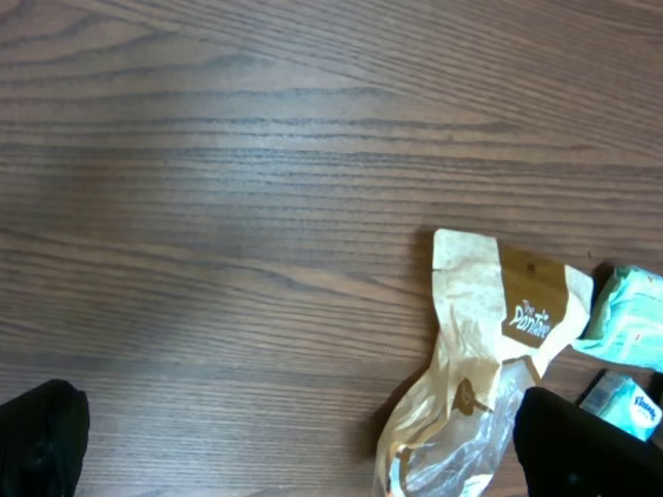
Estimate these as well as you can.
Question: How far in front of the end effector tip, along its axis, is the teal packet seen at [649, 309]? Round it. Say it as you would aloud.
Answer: twenty-one centimetres

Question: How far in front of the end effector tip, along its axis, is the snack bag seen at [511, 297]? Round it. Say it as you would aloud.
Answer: seventeen centimetres

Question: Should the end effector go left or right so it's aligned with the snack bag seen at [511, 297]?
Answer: right

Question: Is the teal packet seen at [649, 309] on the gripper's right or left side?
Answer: right

